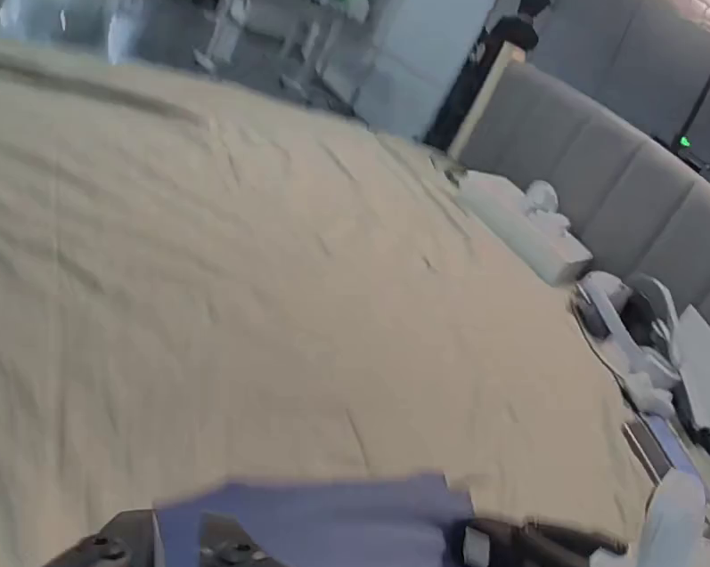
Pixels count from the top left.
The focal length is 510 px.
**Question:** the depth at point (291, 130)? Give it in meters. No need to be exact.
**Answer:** Roughly 0.94m.

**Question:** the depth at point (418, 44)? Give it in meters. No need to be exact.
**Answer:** Roughly 3.28m.

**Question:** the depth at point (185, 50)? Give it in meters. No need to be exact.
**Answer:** Roughly 3.53m.

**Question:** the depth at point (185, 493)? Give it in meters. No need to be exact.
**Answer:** Roughly 0.25m.

